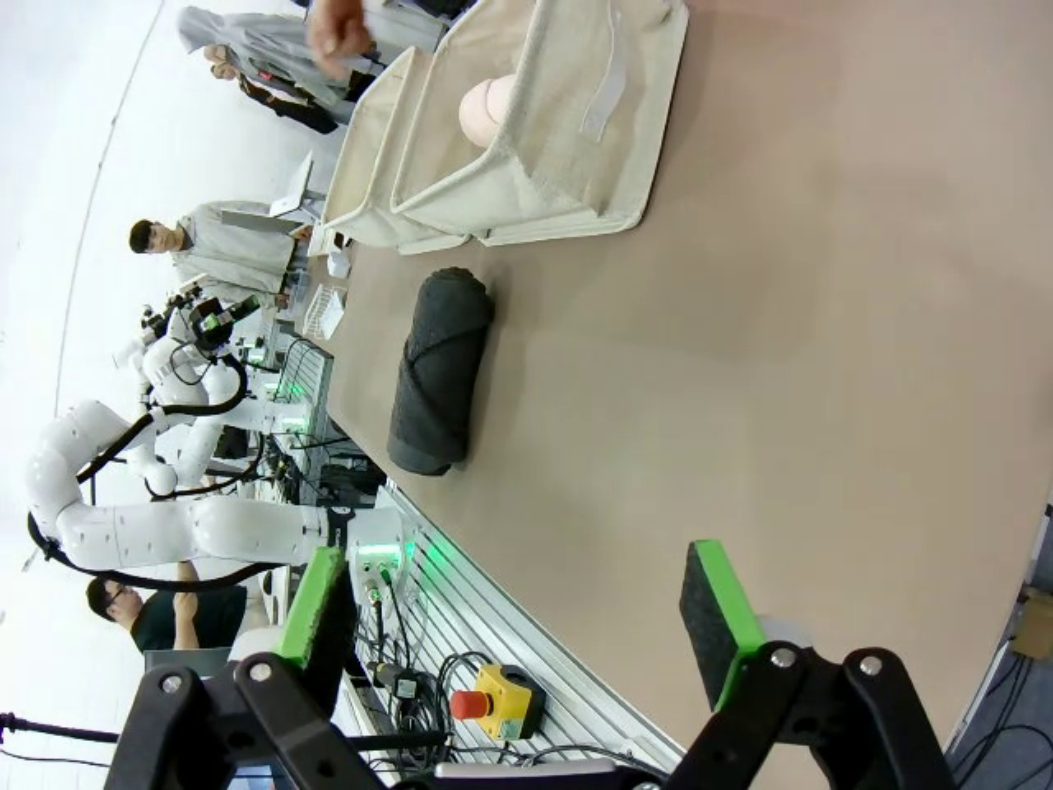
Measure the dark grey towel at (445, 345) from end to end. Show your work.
Real size ≈ 20.8 cm
Endpoints: (421, 472), (460, 269)
Size in pixels = sqrt((460 - 421)^2 + (472 - 269)^2) = 207 px
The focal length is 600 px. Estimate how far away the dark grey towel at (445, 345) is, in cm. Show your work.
Depth = focal length * real size / size in pixels = 600 * 20.8 / 207 = 60.3 cm
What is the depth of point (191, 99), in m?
3.994
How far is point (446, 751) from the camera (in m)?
0.804
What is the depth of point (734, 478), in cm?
33.2
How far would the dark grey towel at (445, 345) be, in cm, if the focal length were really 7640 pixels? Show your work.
Depth = focal length * real size / size in pixels = 7640 * 20.8 / 207 = 767.7 cm
